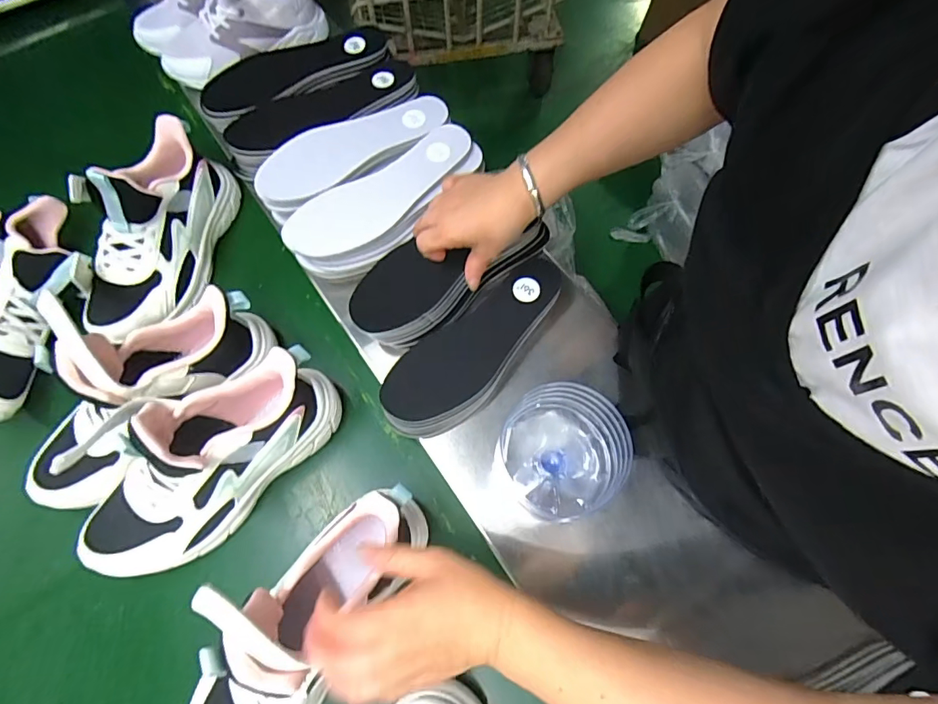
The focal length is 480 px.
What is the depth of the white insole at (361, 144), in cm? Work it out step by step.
Edge pixels: (258, 195), (438, 97)
Physical size across the line of sight ~ 23.2 cm
Size in pixels = sqrt((438 - 258)**2 + (195 - 97)**2) = 205 px
Distance from the camera = focal length * physical size / size in pixels = 480 * 23.2 / 205 = 54.3 cm
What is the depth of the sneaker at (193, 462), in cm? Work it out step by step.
Edge pixels: (84, 566), (296, 361)
Physical size across the line of sight ~ 25.9 cm
Size in pixels = sqrt((296 - 84)**2 + (566 - 361)**2) = 295 px
Distance from the camera = focal length * physical size / size in pixels = 480 * 25.9 / 295 = 42.1 cm
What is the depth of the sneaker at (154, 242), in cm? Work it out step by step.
Edge pixels: (160, 114), (160, 322)
Physical size across the line of sight ~ 22.1 cm
Size in pixels = 322 - 114 = 208 px
Distance from the camera = focal length * physical size / size in pixels = 480 * 22.1 / 208 = 51.0 cm
